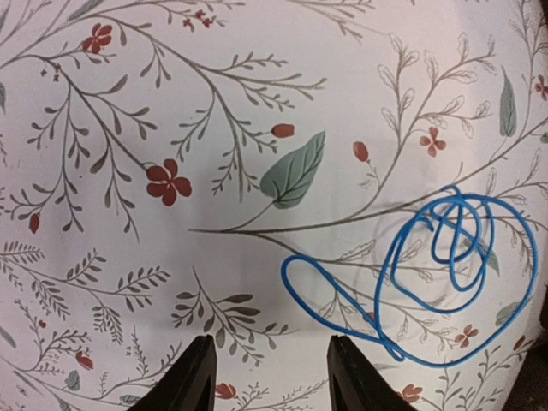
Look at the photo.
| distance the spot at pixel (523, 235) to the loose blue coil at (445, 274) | 0.054 meters |
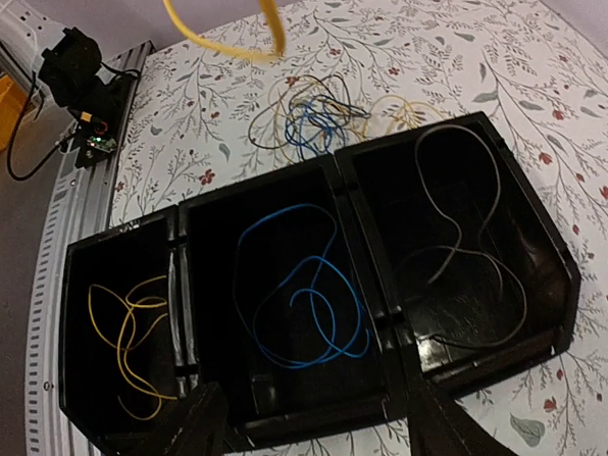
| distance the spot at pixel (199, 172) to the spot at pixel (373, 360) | 0.262 meters |
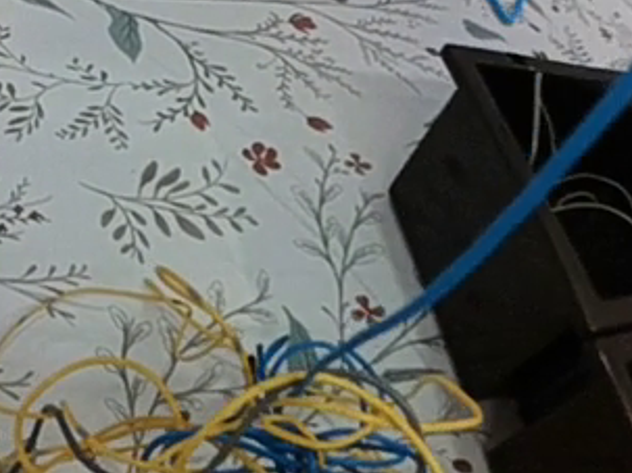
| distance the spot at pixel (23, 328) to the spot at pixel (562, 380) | 0.175 meters |
